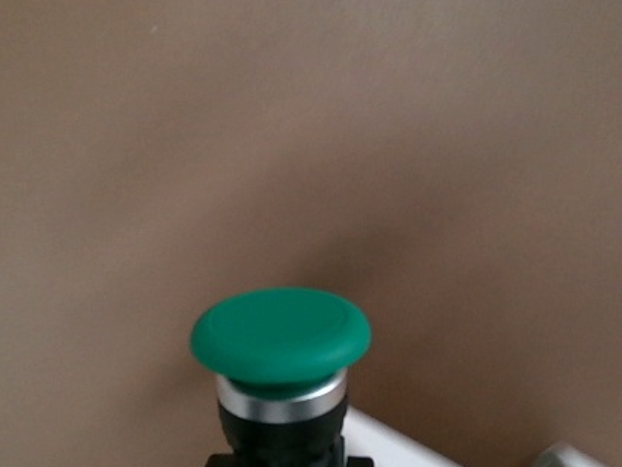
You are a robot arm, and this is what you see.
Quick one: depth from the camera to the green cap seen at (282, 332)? I'd say 12.5 cm.
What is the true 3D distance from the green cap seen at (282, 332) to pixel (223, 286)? About 23.1 cm apart.
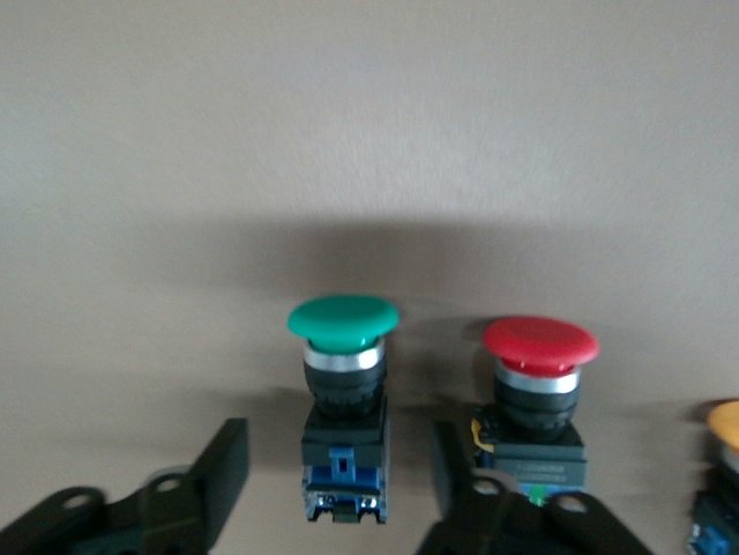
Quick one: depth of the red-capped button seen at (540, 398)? I'd say 15.4 cm.
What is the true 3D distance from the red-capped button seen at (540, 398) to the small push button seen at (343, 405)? About 6.8 cm apart.
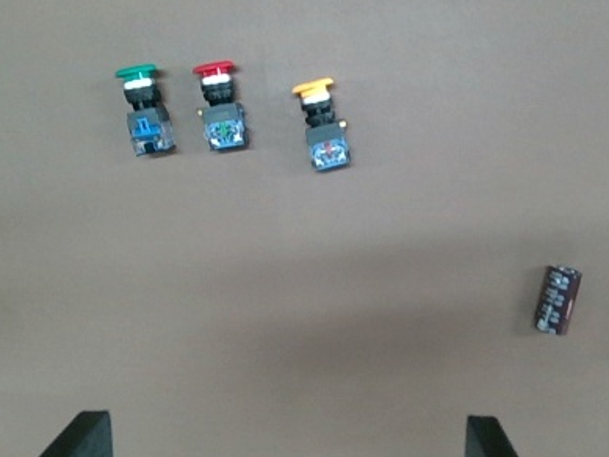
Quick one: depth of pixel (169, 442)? I'd say 63.4 cm.
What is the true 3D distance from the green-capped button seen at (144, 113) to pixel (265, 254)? About 17.3 cm apart.
